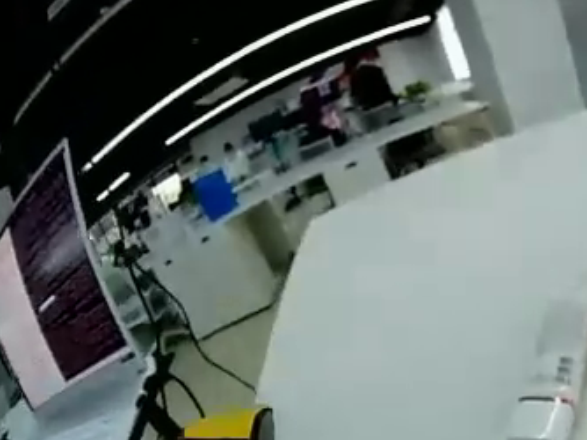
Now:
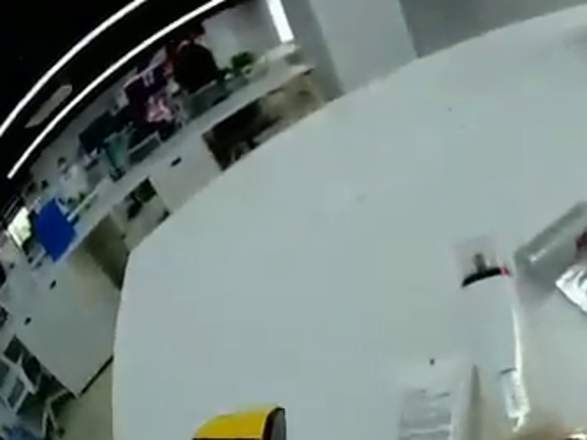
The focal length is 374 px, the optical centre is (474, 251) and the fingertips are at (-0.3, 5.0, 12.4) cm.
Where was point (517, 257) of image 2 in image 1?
out of view
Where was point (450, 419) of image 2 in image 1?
[583, 316]
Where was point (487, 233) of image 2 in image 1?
out of view
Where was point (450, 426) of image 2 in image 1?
[582, 320]
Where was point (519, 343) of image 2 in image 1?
out of view
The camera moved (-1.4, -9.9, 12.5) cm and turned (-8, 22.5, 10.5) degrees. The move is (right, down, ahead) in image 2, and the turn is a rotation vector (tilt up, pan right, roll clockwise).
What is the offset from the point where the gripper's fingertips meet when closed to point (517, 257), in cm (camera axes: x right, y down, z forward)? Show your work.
Same point in image 1: out of view, so can't triangulate
Estimated depth ~ 29.0 cm
Right of the camera = (x - centre x) * depth / focal length = (517 - 474) * 29.0 / 374 = 3.3 cm
Down from the camera = (y - centre y) * depth / focal length = (257 - 251) * 29.0 / 374 = 0.5 cm
Offset = (right, down, depth) - fingertips = (3.3, 0.5, 29.0) - (-0.3, 5.0, 12.4) = (3.6, -4.5, 16.6) cm
Would the fingertips close on that exact spot? no
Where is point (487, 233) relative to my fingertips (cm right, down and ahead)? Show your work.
Same point in image 1: out of view, so can't triangulate
Estimated depth ~ 35.5 cm
Right of the camera = (x - centre x) * depth / focal length = (487 - 474) * 35.5 / 374 = 1.2 cm
Down from the camera = (y - centre y) * depth / focal length = (233 - 251) * 35.5 / 374 = -1.7 cm
Offset = (right, down, depth) - fingertips = (1.2, -1.7, 35.5) - (-0.3, 5.0, 12.4) = (1.5, -6.7, 23.1) cm
Would the fingertips close on that exact spot? no
